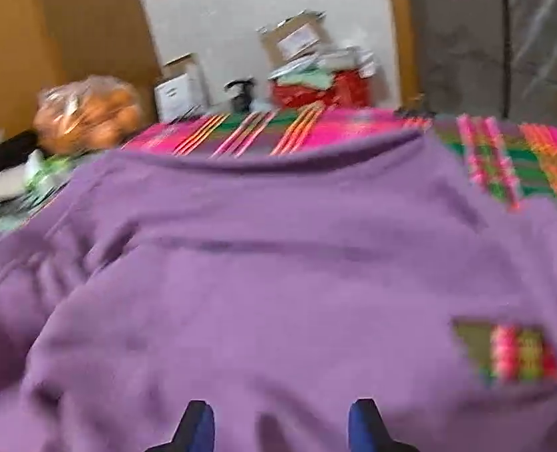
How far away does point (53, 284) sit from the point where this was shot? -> 240 mm
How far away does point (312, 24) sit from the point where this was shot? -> 1269 mm
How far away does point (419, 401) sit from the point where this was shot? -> 149 mm
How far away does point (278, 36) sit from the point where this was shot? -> 1314 mm
